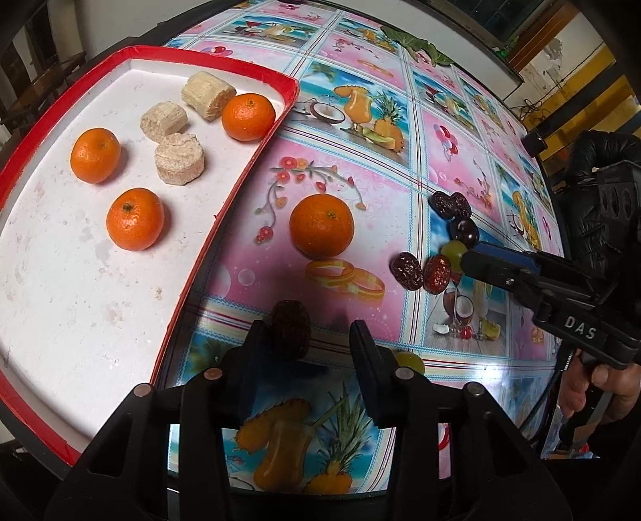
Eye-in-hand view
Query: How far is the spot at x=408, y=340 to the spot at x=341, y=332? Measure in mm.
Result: 51
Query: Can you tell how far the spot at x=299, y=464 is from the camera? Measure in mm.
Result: 110
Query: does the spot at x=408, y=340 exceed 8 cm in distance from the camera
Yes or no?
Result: yes
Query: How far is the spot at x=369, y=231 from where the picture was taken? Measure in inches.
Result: 6.6
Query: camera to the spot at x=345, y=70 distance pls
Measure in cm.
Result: 22.9
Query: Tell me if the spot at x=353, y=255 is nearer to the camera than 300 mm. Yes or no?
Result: yes
